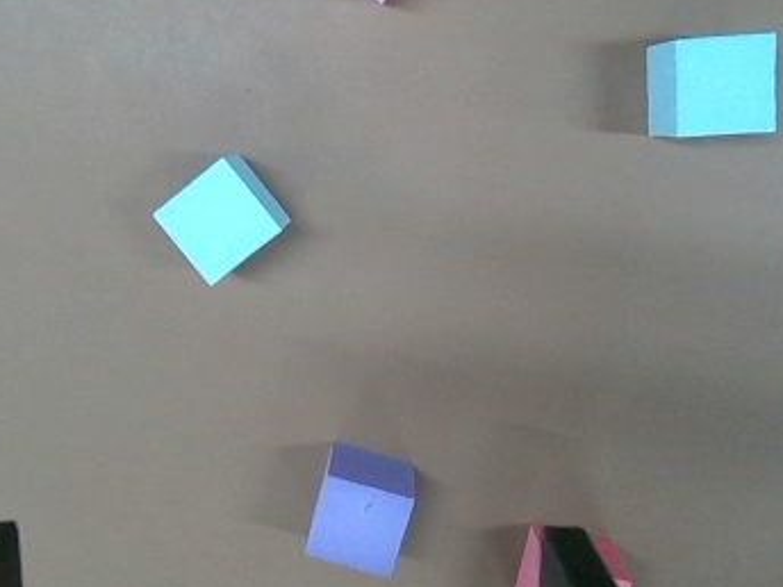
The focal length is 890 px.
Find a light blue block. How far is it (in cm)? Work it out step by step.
Location: (224, 217)
Endpoints: (180, 250), (262, 186)
Size in the image = √((262 - 180)² + (250 - 186)²) = 104 px
True size ≈ 6.8 cm
Depth = focal length · true size / size in the image = 890 · 6.8 / 104 = 58.2 cm
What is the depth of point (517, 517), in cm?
64.3
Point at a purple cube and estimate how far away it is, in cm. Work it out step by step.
Location: (365, 497)
Endpoints: (348, 565), (379, 453)
Size in the image = √((379 - 348)² + (565 - 453)²) = 116 px
True size ≈ 7.9 cm
Depth = focal length · true size / size in the image = 890 · 7.9 / 116 = 60.6 cm
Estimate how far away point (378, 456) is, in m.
0.64
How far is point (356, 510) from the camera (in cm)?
58.8
